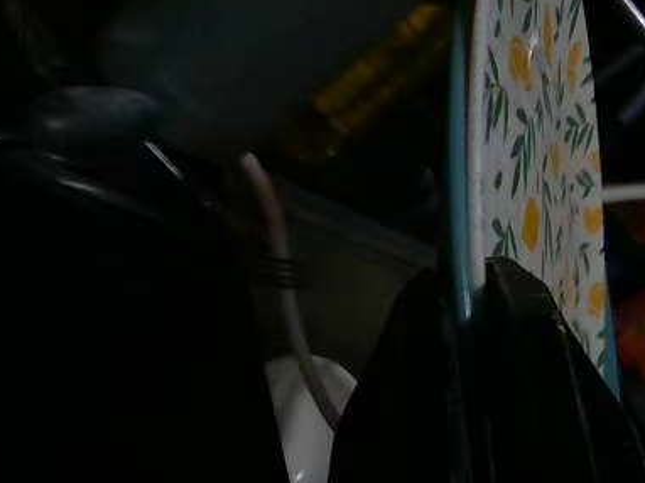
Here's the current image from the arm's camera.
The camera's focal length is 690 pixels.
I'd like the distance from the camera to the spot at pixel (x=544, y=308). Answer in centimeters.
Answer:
~8.4 cm
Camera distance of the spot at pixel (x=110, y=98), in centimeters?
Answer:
~33.3 cm
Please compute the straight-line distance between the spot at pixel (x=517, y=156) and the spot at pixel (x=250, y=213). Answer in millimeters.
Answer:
~271 mm
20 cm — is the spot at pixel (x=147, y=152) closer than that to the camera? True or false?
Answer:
False
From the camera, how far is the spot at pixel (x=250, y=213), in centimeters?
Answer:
~41.7 cm
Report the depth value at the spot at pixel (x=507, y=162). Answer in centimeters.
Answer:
~15.3 cm
